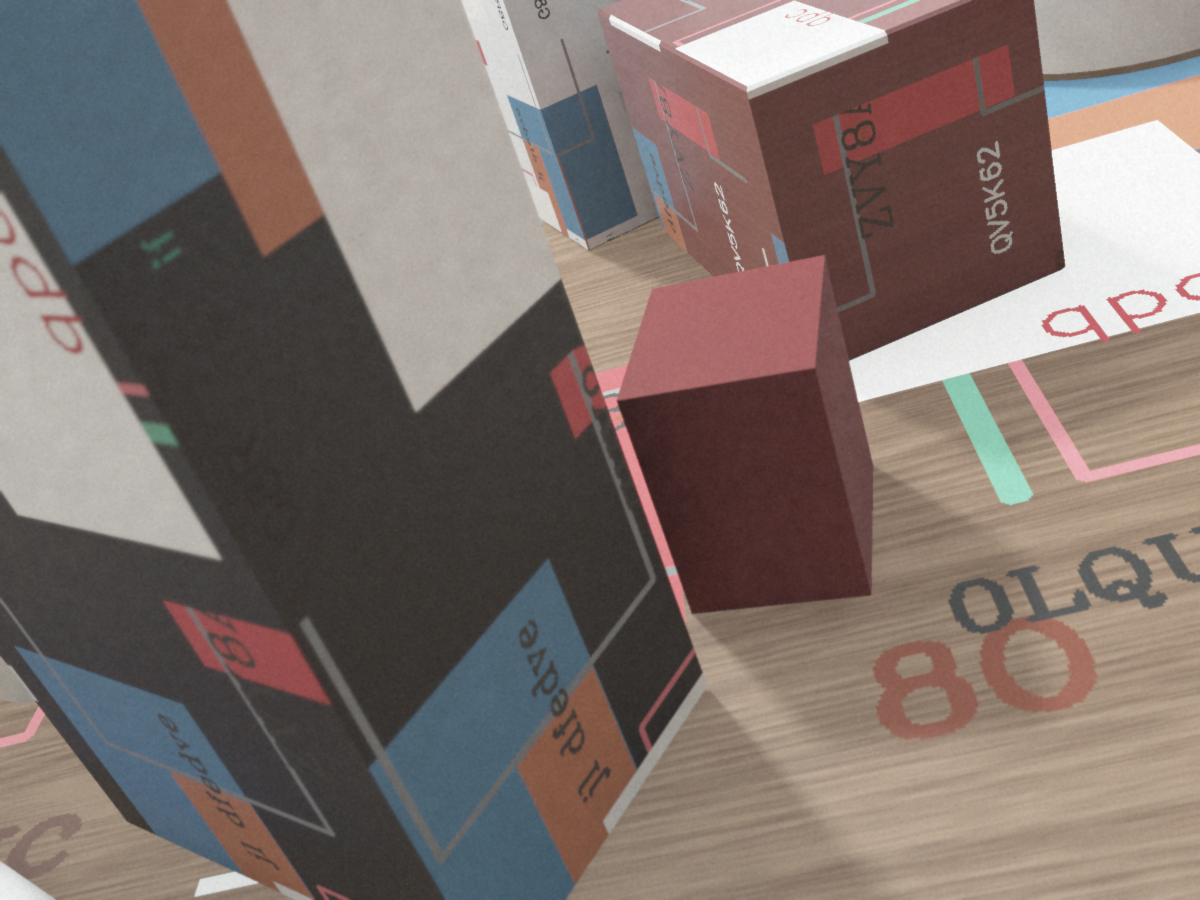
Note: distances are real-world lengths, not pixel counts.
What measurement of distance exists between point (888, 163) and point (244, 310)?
18.2cm

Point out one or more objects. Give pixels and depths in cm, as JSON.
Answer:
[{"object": "box", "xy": [849, 145], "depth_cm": 27.1}]

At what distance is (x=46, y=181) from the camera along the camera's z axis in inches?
4.53

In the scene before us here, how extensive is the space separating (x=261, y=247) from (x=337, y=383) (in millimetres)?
19

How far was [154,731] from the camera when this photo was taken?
193mm

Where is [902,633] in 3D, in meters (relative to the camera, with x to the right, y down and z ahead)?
(0.053, 0.032, 0.217)

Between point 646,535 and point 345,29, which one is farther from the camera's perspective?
point 646,535

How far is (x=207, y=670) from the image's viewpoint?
16.4cm

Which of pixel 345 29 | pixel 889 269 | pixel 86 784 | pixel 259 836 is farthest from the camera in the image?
pixel 889 269

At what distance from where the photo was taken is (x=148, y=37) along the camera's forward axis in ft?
0.401

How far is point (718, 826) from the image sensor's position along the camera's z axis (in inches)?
7.66

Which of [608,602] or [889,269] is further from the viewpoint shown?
[889,269]

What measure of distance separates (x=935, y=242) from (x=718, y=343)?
9.5cm

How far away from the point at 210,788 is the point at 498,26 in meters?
0.260

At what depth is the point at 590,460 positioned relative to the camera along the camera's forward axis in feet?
0.612

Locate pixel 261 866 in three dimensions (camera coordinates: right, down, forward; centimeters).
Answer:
(-5.7, 7.0, 20.7)

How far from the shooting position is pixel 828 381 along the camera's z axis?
0.214 metres

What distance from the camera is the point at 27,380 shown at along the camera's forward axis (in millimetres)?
139
